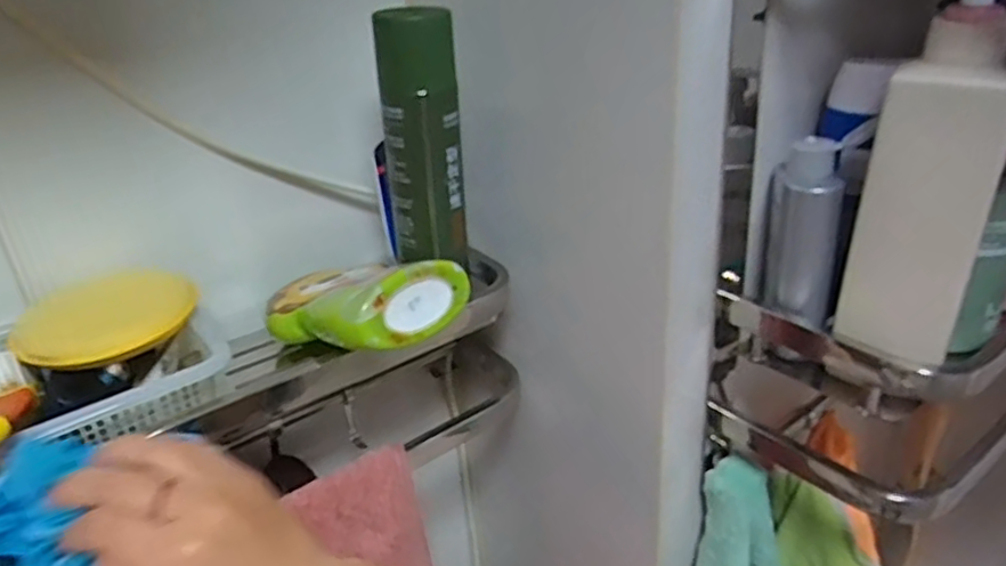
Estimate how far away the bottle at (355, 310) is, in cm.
45.8
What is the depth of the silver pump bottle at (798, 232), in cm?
43.8
